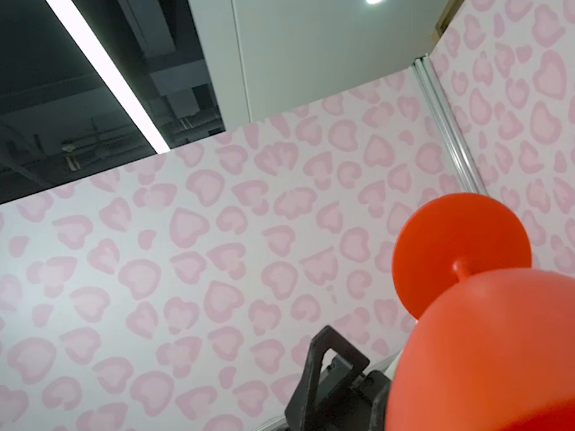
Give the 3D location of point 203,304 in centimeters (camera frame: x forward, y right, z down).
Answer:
(86.2, -14.8, 16.2)

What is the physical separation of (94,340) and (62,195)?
0.261m

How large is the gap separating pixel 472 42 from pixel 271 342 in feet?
2.229

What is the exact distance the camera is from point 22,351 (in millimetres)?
837

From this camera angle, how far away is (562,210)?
0.676 meters

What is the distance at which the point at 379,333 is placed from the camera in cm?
84.8

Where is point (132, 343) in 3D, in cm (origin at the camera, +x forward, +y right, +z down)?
(84.5, -26.7, 22.1)

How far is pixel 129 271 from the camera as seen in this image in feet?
2.867

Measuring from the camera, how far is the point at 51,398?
820mm

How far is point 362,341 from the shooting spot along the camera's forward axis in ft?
2.772

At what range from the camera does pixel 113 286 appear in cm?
86.8

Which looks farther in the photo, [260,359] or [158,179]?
[158,179]

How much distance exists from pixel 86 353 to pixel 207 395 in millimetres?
221

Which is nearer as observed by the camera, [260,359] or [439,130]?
[260,359]

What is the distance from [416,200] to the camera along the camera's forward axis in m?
0.906

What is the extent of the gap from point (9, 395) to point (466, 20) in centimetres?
102.6

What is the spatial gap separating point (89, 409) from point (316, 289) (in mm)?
436

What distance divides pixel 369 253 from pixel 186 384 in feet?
1.374

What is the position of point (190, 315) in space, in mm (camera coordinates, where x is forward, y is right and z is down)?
(858, -172, 180)

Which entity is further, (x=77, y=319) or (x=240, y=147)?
(x=240, y=147)

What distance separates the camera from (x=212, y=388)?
2.717 ft
